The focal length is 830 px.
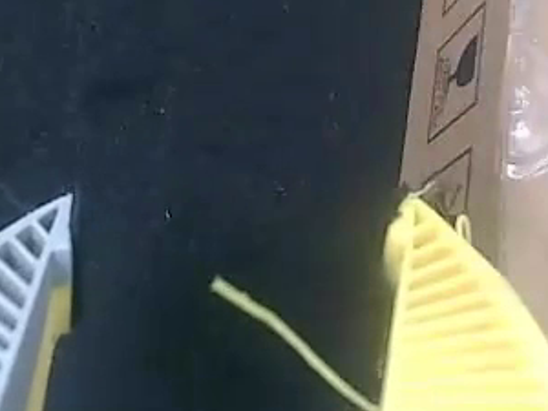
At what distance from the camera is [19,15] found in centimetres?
18.3

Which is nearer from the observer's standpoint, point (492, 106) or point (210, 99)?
point (492, 106)

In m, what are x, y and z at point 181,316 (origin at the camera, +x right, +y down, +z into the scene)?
(-0.019, 0.023, 0.173)

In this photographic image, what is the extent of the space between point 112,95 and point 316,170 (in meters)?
0.049

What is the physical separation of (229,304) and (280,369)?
1.6 centimetres

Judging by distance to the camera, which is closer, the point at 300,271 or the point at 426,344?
the point at 426,344

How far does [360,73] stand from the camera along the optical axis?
0.653 ft

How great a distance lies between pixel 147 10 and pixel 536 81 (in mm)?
96

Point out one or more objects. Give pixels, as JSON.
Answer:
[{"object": "yellow thread", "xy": [300, 349]}]

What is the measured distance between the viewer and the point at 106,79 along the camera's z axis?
0.603 feet

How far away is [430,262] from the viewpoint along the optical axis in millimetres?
126

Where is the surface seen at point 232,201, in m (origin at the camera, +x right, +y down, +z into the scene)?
(-0.009, -0.001, 0.183)

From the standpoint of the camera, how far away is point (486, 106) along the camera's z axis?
6.24 inches

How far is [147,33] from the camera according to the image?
7.45 inches

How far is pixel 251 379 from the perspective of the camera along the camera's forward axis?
174 millimetres

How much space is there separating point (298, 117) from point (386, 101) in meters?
0.022

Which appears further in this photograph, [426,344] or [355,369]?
[355,369]

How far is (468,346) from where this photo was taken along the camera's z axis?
105mm
